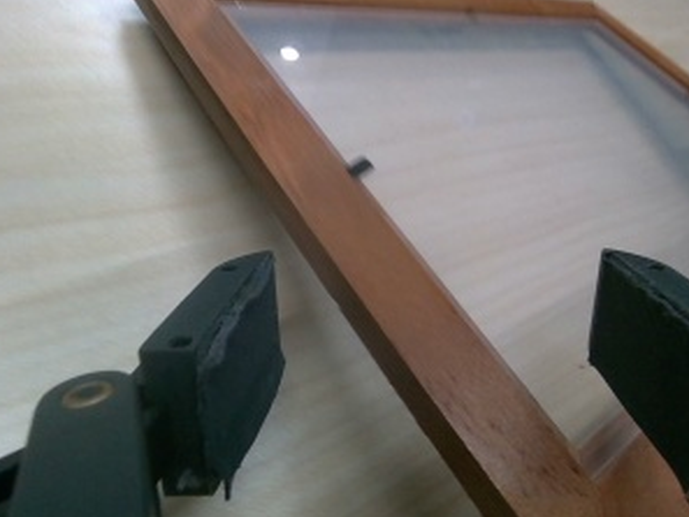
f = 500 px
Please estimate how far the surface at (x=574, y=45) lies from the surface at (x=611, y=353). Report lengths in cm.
24.2 centimetres.

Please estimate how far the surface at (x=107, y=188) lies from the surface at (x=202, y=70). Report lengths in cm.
3.7 centimetres.

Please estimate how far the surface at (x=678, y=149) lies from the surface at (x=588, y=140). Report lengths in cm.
6.2 centimetres.

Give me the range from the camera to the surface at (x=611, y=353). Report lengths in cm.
8.6 centimetres.

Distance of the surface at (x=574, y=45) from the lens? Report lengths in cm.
26.9 centimetres.

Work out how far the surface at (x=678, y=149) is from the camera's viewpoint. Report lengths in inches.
9.6 inches.

